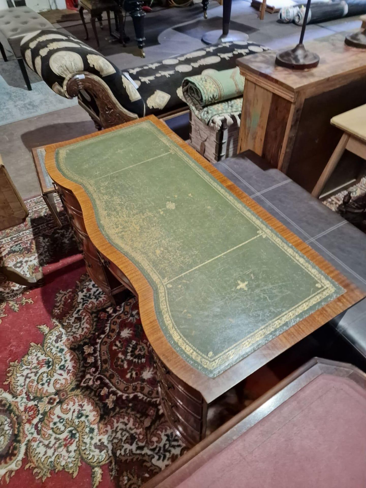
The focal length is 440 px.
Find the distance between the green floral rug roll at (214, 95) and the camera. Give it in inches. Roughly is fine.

121in

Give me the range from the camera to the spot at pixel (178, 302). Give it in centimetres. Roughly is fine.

171cm

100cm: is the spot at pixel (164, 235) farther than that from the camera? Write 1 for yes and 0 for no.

1

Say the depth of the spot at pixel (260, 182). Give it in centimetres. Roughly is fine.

253cm

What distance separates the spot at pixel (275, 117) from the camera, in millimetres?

2548mm

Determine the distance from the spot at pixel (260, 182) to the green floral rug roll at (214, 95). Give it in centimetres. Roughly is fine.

89cm

